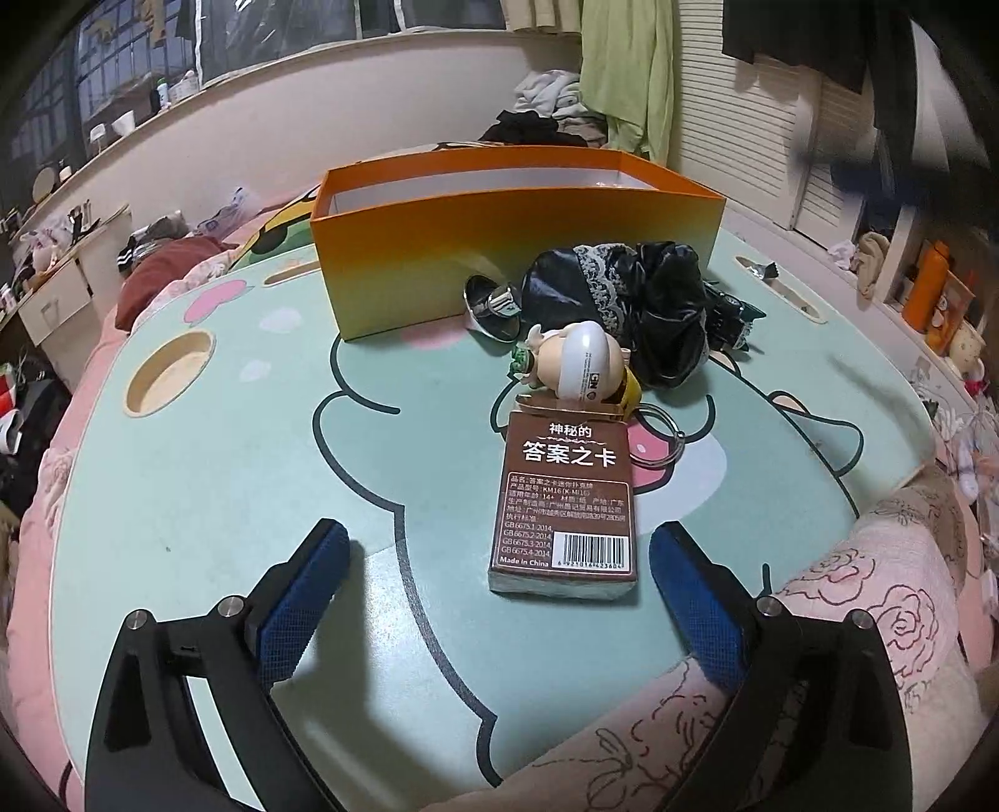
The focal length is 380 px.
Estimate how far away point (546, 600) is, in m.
0.104
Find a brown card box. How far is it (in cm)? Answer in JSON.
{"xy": [565, 500], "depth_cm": 10.6}
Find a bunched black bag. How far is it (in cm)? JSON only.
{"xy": [631, 306], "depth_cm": 13.6}
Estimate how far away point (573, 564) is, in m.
0.093
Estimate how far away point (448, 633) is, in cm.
9.8
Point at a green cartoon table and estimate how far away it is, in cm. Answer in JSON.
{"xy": [219, 438], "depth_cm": 14.2}
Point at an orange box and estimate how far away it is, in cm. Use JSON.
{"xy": [500, 244], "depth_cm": 17.3}
